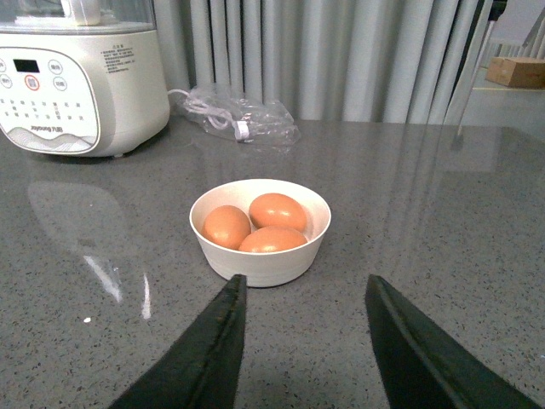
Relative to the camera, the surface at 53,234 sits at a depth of 334 mm.
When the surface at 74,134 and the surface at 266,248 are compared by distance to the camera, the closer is the surface at 266,248.
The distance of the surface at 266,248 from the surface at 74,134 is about 340 mm.
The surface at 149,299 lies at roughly 262 mm from the camera.
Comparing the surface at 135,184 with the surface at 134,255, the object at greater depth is the surface at 135,184.
